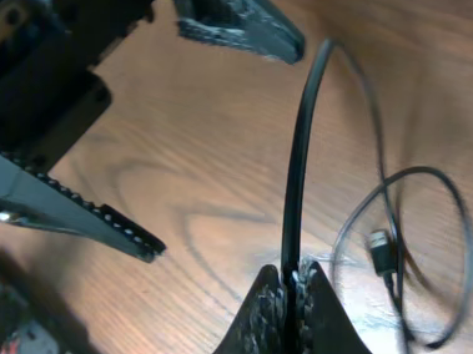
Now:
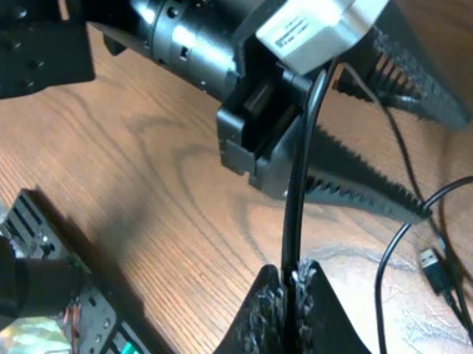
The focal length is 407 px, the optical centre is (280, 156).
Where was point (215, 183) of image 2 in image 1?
[153, 197]
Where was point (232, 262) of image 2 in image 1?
[176, 275]
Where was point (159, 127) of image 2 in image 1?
[91, 144]
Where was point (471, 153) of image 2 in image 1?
[397, 146]
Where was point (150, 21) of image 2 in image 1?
hidden
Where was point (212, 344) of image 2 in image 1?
out of view
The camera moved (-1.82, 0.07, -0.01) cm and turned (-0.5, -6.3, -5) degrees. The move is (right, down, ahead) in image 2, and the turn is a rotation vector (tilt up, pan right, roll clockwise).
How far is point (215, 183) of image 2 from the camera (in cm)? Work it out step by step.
In image 1: (153, 197)
Lens distortion: small
Without the rotation = (153, 197) rotated by (0.5, 6.3, 5) degrees = (198, 183)
Shift in x = 198 - 215 = -17 px
Pixels from centre = 198 - 280 = -82 px
Depth = (focal length * move right - pixels from centre * move ahead) / shift = (407 * (-1.82) - (-82) * (-0.01)) / (-17) = (-740.74 - 0.82) / (-17) = -741.56 / (-17) = 43.6 cm
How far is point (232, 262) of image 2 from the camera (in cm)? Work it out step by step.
In image 1: (176, 275)
Lens distortion: small
Without the rotation = (176, 275) rotated by (0.5, 6.3, 5) degrees = (213, 261)
Shift in x = 213 - 232 = -19 px
Pixels from centre = 213 - 280 = -67 px
Depth = (focal length * move right - pixels from centre * move ahead) / shift = (407 * (-1.82) - (-67) * (-0.01)) / (-19) = (-740.74 - 0.67) / (-19) = -741.41 / (-19) = 39.0 cm
